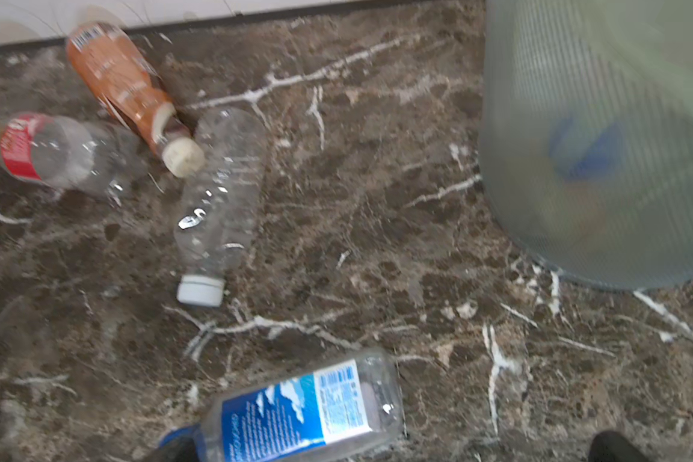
**Question:** Viewed in portrait after an anticlockwise quarter-turn, does the red-labelled bottle located at (47, 152) lie toward the top or bottom? Return JSON.
**Answer:** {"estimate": "bottom"}

**Question:** If I widen the canvas only on the side where the brown-labelled bottle located at (124, 86) lies relative to the gripper, do I extend the right or left edge? Return JSON.
**Answer:** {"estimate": "left"}

**Question:** Suppose the picture is rotated 270 degrees counterclockwise. Is the brown-labelled bottle located at (124, 86) then in the bottom or top half? Return JSON.
**Answer:** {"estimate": "top"}

